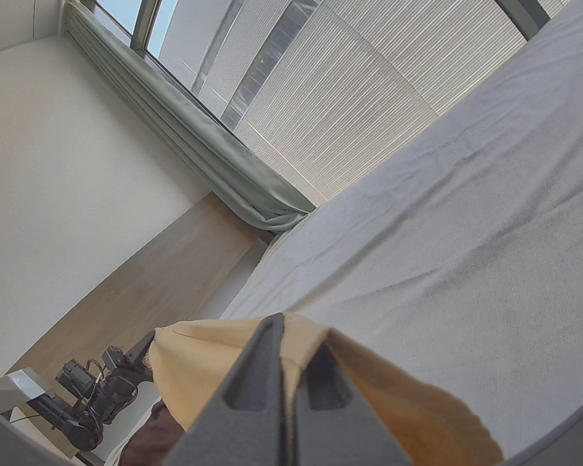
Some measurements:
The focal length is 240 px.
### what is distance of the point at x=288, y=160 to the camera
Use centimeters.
Its depth is about 129.7 cm.

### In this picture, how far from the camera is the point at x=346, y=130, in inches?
Maybe 41.6 in.

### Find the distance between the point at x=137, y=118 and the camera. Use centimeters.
About 132.9 cm from the camera.

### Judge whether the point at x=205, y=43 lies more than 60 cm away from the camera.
Yes

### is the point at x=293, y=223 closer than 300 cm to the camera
Yes

